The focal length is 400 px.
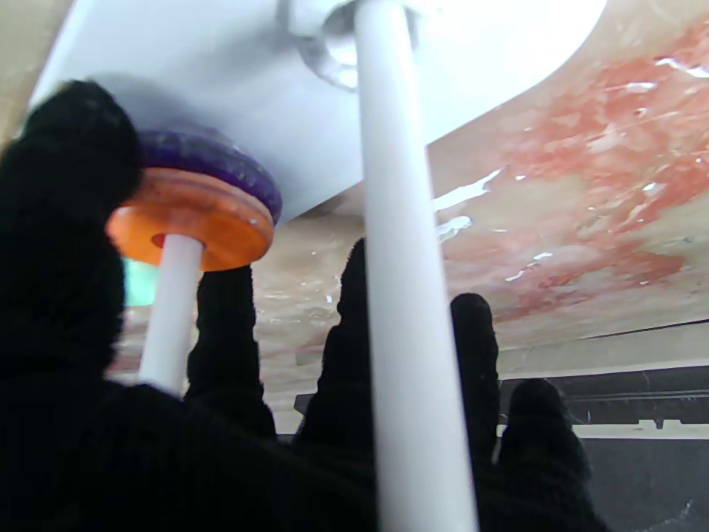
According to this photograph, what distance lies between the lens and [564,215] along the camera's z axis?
0.197 m

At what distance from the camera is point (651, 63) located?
0.387ft

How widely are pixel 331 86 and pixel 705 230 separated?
0.737 ft

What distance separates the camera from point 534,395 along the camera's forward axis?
14.3cm

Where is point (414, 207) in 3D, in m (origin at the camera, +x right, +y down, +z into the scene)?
(0.009, -0.009, 0.063)

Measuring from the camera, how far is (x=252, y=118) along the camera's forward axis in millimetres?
110

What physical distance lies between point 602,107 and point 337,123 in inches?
3.32

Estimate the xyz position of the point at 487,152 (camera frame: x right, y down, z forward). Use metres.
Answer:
(0.047, -0.041, 0.149)

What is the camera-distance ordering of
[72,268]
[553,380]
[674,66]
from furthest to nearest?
[553,380]
[674,66]
[72,268]

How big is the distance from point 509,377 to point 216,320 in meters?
0.451

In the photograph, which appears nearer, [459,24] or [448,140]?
[459,24]

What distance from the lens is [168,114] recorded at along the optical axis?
10.6cm

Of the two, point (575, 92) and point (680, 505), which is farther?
point (680, 505)

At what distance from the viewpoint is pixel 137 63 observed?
92 millimetres

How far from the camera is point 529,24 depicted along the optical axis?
98 millimetres

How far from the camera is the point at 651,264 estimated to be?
267 millimetres

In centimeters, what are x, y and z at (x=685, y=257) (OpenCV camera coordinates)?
(19.8, -0.5, 26.0)

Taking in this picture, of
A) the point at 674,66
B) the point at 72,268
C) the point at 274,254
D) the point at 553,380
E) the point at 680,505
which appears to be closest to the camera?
the point at 72,268

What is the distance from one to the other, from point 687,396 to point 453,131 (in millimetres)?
407

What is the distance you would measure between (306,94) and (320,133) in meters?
0.015

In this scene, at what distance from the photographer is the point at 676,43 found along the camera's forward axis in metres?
0.112

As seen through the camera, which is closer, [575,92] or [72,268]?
[72,268]

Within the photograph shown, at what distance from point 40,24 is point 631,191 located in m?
0.214
